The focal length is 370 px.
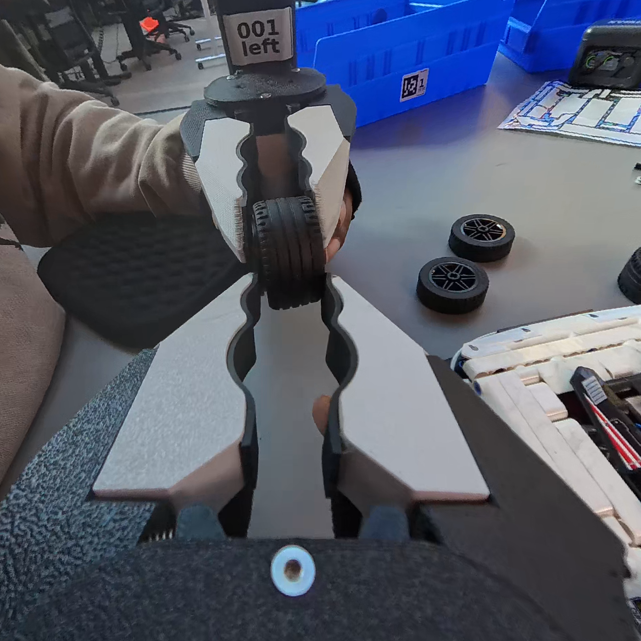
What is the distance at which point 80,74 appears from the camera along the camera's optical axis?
3.350 m

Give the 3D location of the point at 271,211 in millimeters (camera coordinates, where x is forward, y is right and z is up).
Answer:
(134, -19, 40)

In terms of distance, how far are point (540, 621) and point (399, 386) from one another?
45 mm

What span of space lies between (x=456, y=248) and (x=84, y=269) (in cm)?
28.6

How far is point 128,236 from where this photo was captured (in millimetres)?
307

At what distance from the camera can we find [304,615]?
0.046 metres

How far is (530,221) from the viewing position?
0.991 ft

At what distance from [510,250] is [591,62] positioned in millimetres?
370

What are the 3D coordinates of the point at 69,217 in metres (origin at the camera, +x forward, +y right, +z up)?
(0.330, -0.238, 0.098)

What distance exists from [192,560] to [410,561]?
0.098ft

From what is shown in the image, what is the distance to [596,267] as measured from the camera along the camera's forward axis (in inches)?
10.30

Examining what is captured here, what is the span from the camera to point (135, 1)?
3.688 metres

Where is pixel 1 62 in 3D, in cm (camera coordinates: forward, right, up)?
(68.5, -64.3, 51.9)

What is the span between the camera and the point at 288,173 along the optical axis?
226 mm

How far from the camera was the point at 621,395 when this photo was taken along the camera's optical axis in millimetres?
147

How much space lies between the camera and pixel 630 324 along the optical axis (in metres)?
0.171

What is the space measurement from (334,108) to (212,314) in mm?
150

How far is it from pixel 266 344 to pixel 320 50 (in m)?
0.316
